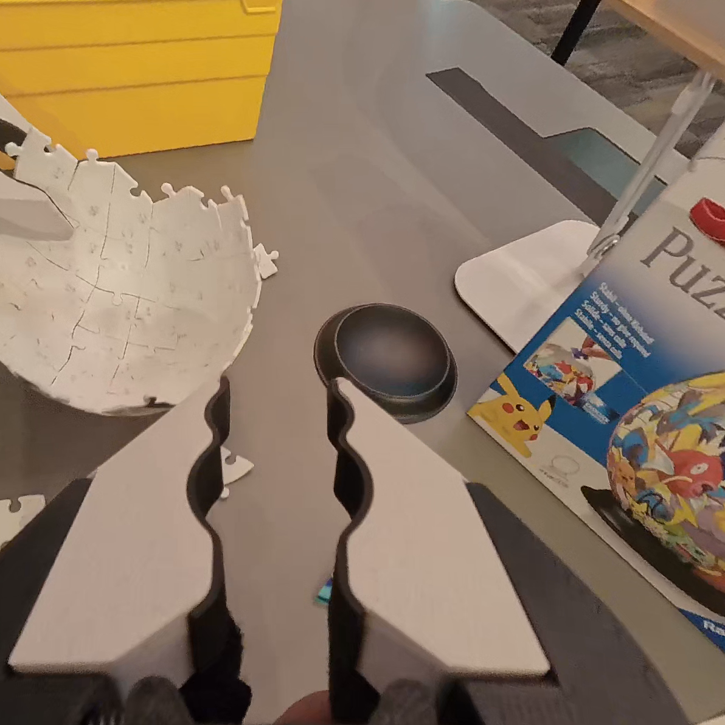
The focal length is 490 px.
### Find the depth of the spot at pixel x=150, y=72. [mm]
334 millimetres from the camera.

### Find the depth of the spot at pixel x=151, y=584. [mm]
64 millimetres from the camera.

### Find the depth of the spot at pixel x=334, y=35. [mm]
574 millimetres from the camera.

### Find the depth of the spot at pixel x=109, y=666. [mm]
52 millimetres from the camera.

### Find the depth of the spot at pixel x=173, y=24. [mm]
321 millimetres from the camera.

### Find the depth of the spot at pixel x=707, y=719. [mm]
238 millimetres from the camera.

